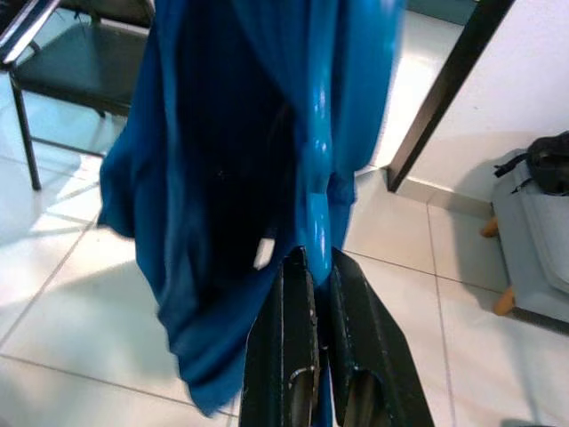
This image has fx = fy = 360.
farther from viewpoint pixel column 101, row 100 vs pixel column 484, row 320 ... pixel column 484, row 320
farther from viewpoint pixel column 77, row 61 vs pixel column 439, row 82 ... pixel column 439, row 82
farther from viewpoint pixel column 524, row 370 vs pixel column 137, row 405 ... pixel column 524, row 370
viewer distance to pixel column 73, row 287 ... 89 centimetres
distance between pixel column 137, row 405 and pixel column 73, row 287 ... 33 centimetres
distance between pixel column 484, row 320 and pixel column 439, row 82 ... 70 centimetres
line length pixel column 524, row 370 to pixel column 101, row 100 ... 125 centimetres
